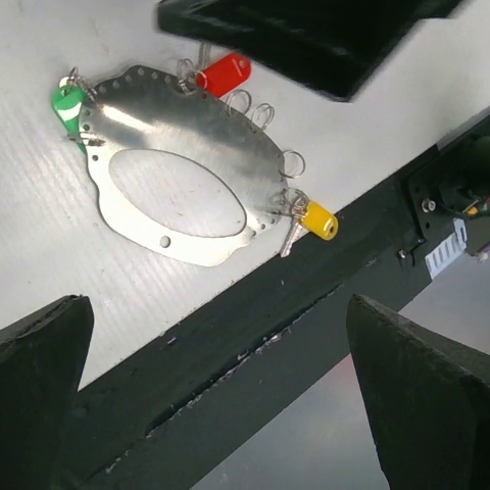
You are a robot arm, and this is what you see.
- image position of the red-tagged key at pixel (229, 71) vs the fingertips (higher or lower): higher
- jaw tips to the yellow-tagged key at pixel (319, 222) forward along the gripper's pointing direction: 6.9 inches
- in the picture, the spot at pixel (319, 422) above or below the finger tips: below
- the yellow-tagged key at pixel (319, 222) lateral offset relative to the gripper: 3.2 inches right
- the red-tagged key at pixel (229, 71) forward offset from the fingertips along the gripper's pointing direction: 8.8 inches
